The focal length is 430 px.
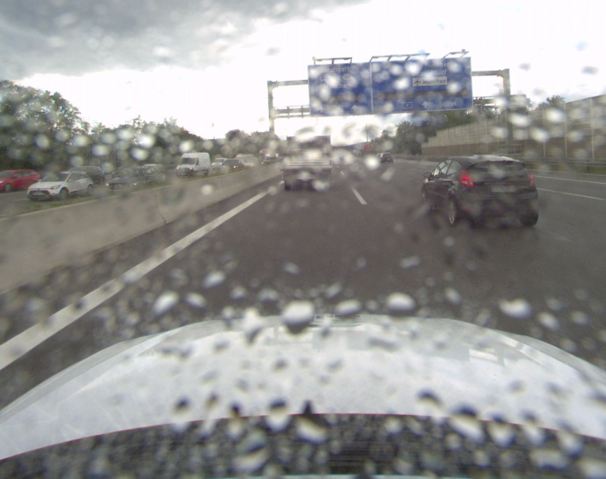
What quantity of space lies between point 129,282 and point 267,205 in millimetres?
7921

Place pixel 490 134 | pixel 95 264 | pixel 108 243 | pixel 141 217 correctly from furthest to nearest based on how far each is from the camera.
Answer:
pixel 490 134 → pixel 141 217 → pixel 108 243 → pixel 95 264

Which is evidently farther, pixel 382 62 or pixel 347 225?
pixel 382 62

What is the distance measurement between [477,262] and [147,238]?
5.78 m

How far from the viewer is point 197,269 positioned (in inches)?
239

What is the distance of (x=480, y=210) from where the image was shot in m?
7.06

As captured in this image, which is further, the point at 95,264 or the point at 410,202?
the point at 410,202

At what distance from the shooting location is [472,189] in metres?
7.06

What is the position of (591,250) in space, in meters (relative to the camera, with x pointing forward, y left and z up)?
(6.70, -4.47, -0.16)

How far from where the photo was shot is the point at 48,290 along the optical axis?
5.39 m

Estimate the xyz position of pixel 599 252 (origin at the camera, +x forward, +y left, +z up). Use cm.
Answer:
(643, -441, -19)

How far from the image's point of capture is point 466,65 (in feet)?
137

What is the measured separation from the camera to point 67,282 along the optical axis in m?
5.66

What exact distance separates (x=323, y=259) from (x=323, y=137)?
12.2 m

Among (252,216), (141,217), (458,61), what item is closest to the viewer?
(141,217)

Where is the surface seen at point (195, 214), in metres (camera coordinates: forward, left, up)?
(11.48, 2.77, 0.67)

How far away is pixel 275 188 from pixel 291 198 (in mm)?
4202

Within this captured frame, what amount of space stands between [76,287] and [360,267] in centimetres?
348

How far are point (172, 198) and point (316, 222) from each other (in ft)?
12.3

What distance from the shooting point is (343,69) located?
42.8m

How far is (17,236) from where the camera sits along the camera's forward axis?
5610 mm

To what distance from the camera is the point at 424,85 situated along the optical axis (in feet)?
139

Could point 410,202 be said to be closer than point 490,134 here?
Yes
